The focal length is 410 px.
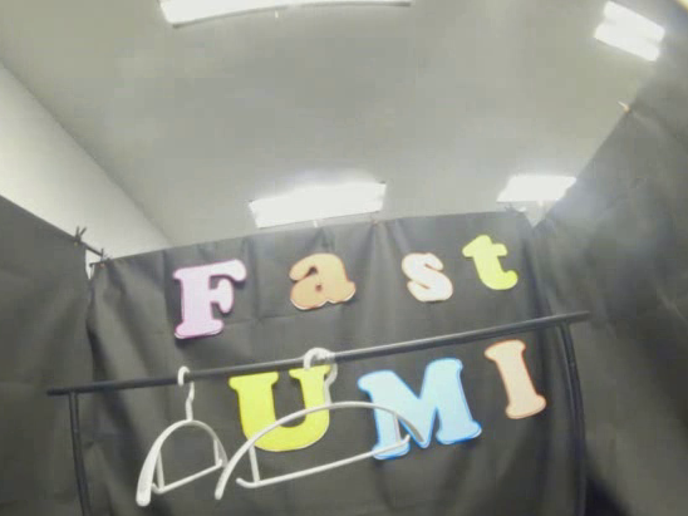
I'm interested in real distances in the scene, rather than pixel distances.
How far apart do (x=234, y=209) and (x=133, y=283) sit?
1947 mm

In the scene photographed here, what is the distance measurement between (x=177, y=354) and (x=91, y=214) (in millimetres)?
1269

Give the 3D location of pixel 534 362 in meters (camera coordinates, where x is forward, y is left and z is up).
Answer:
(1.225, -0.667, -0.357)

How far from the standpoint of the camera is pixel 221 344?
1.332 metres

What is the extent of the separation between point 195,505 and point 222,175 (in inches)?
99.97

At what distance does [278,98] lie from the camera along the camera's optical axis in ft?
7.520

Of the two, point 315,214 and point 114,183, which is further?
point 315,214

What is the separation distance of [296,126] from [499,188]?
180.9 centimetres

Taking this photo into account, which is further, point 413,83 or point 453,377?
point 413,83

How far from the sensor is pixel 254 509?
92.5 centimetres

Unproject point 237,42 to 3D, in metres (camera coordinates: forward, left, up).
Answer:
(1.839, 0.469, 1.362)

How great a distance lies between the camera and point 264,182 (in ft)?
10.023

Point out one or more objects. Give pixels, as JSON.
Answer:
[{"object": "black rail", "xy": [329, 353]}]

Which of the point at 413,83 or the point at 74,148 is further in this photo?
the point at 413,83

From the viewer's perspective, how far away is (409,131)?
104.77 inches

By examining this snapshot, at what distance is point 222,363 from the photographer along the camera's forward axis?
1.284 meters

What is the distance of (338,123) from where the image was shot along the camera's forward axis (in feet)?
8.392

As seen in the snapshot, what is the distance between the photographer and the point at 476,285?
1491 millimetres
